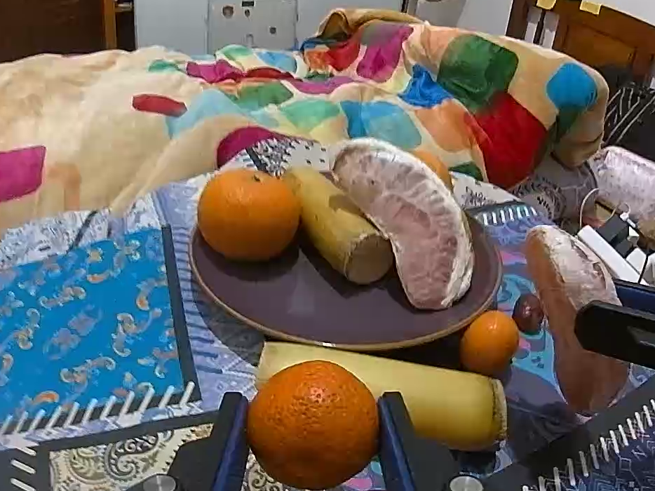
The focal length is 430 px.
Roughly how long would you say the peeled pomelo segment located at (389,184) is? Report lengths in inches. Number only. 4.2
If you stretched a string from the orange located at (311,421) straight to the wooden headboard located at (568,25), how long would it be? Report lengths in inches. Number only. 66.8
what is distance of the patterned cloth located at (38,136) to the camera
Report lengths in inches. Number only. 18.0
